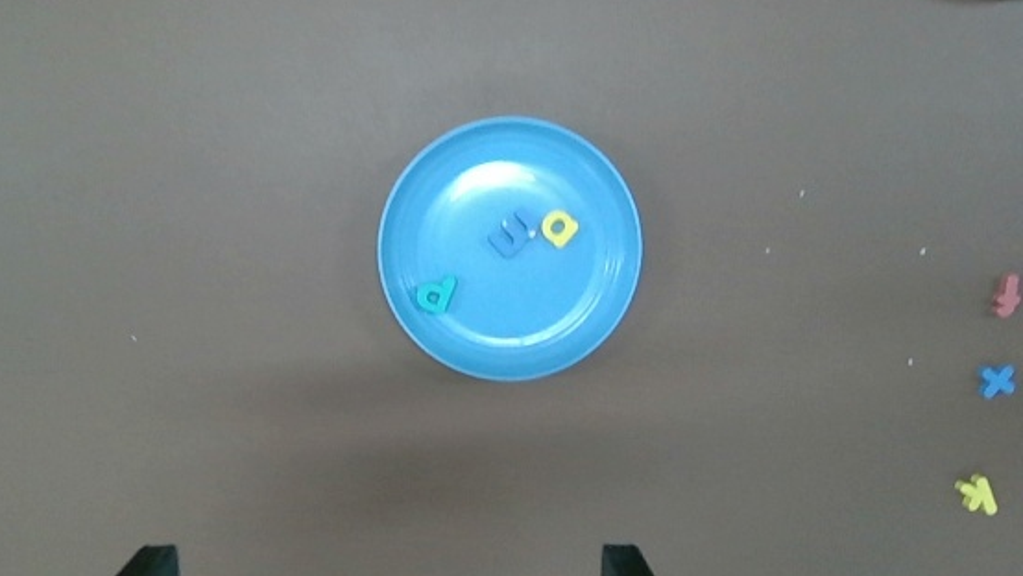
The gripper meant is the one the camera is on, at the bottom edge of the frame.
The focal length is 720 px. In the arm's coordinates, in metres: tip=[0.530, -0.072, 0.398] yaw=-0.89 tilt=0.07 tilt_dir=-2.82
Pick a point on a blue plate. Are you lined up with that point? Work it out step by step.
Blue plate: pixel (512, 228)
Where the gripper would land: (437, 293)
Error right in the picture: about 0.057 m
Error up in the picture: about 0.049 m
Picture right, in the arm's axes = (cos(yaw), sin(yaw)) = (cos(-0.89), sin(-0.89)) = (0.629, -0.777)
Picture up, in the arm's axes = (-sin(yaw), cos(yaw)) = (0.777, 0.629)
Move = error right * picture right + error up * picture up = 0.057 * (0.629, -0.777) + 0.049 * (0.777, 0.629) = (0.074, -0.013) m
Target = tip + move = (0.530, -0.072) + (0.074, -0.013) = (0.604, -0.085) m
Distance to move = sqrt(0.074^2 + (-0.013)^2) = 0.075 m
Lined up (within 0.02 m)? 0.075 >= 0.02, so no
